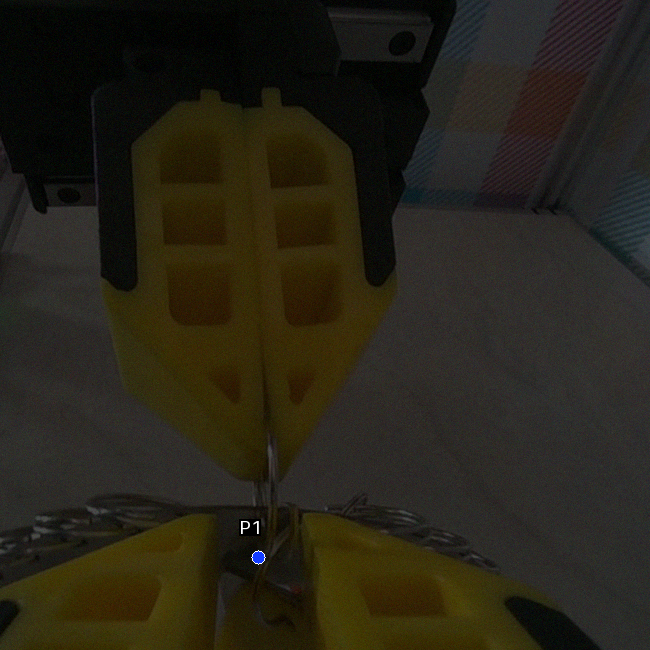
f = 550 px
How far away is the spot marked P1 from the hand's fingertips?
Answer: Around 0.4 inches
